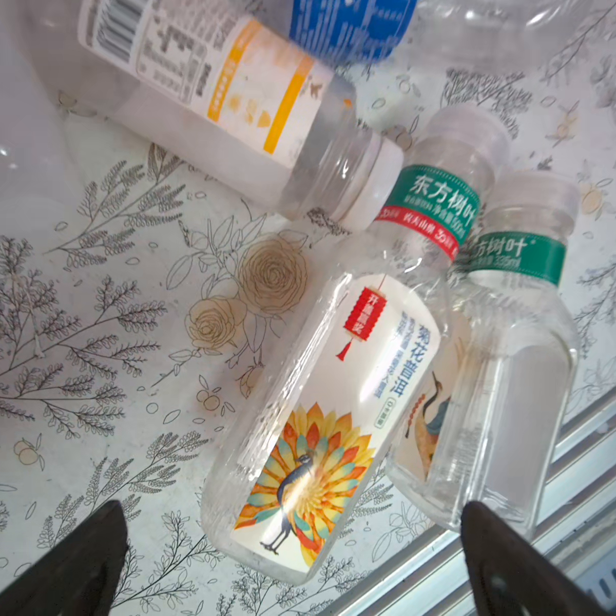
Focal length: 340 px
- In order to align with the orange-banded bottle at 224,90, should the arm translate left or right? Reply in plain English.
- To reach the orange-banded bottle at 224,90, the hand has to go left.
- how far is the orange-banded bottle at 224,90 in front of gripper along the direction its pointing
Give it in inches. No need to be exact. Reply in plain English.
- The forward distance from the fingertips along the gripper's axis to the orange-banded bottle at 224,90 is 3 inches.
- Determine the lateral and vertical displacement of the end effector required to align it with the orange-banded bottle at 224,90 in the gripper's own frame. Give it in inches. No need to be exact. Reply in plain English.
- The in-plane displacement from the gripper axis to the orange-banded bottle at 224,90 amounts to 1 inch to the left and 4 inches up.
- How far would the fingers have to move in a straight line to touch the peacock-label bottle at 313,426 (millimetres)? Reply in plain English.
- Measured at the fingertips, my distance to the peacock-label bottle at 313,426 is 43 millimetres.
